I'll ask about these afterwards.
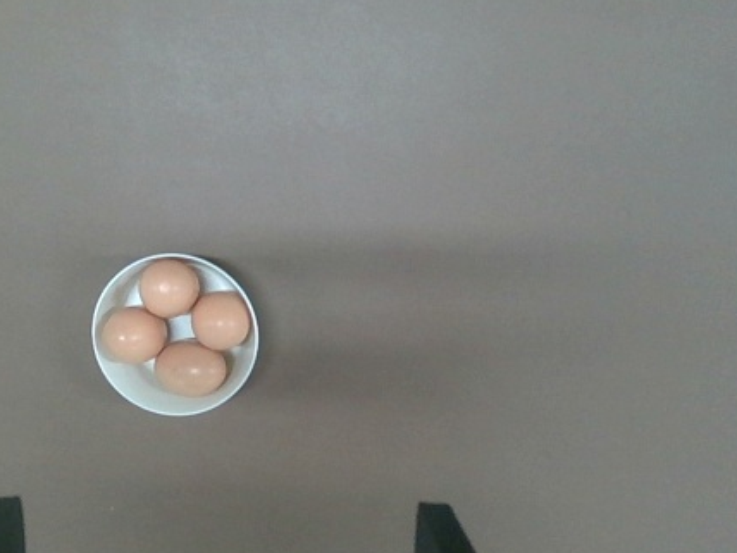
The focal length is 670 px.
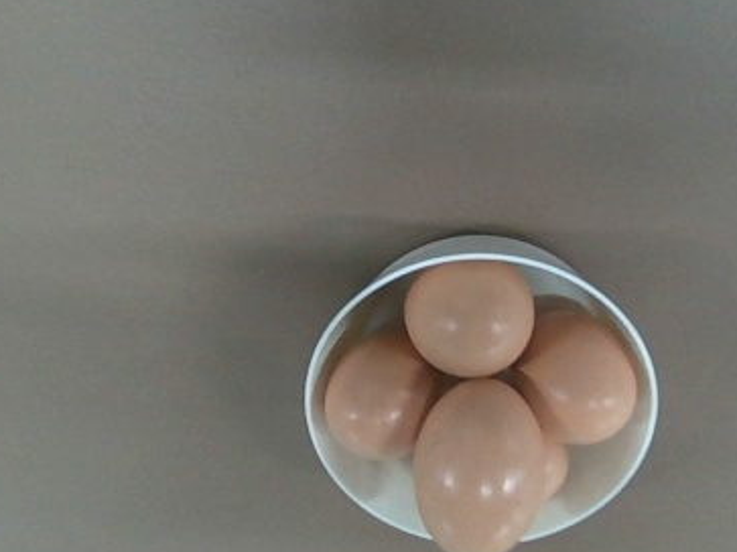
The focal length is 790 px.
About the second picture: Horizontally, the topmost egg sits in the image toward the right.
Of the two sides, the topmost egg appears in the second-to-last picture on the left.
